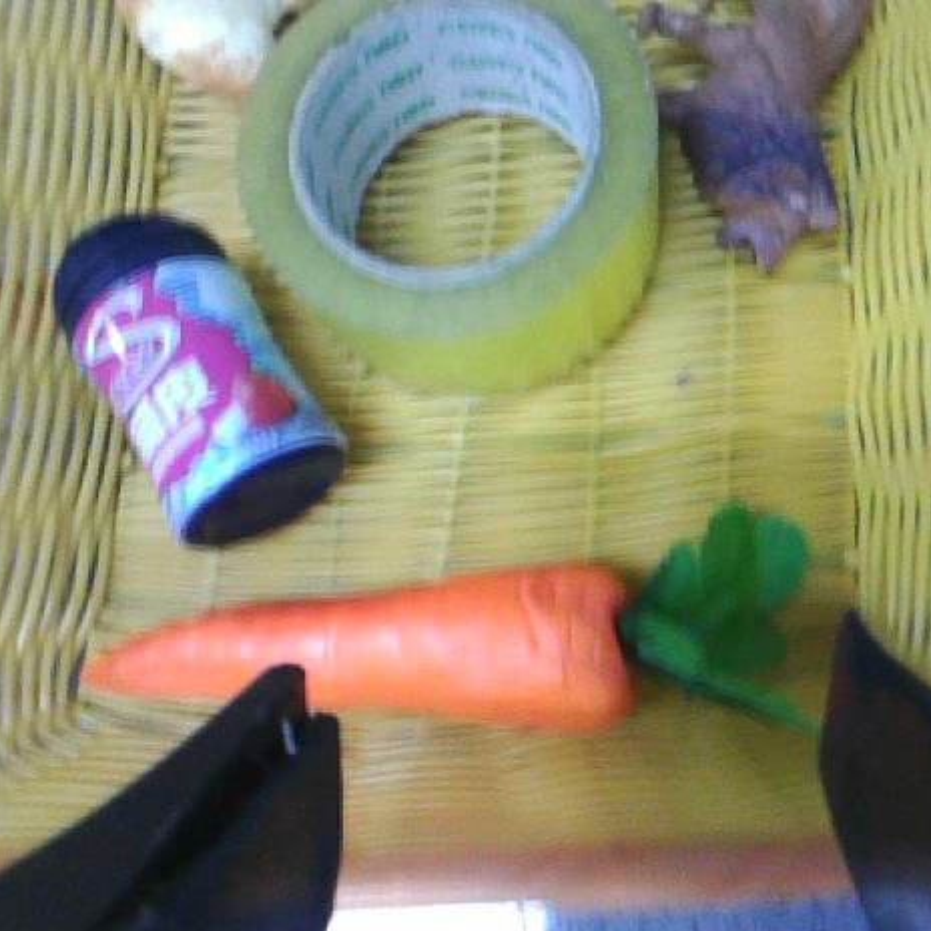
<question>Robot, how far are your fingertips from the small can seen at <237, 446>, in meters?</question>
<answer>That's about 0.15 m.</answer>
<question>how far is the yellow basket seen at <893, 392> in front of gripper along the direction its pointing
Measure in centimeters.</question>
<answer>Close to 17 cm.</answer>
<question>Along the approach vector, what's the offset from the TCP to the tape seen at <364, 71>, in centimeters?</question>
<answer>About 20 cm.</answer>
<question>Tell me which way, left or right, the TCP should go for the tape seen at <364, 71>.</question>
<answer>Left for the tape seen at <364, 71>.</answer>
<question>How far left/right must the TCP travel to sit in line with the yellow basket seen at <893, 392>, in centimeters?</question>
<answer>Probably 9 cm right.</answer>
